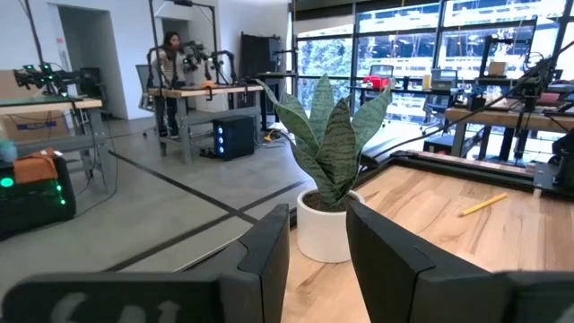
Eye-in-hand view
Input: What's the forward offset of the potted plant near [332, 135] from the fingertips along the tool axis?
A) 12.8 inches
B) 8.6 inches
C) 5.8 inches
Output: B
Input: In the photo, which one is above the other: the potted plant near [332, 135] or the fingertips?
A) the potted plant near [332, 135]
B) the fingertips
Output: A
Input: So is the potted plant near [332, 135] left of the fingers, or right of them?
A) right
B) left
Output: A
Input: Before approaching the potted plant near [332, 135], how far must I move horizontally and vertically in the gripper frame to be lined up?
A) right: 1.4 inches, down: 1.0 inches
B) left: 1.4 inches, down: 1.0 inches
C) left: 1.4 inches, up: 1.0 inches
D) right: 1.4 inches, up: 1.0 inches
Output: A
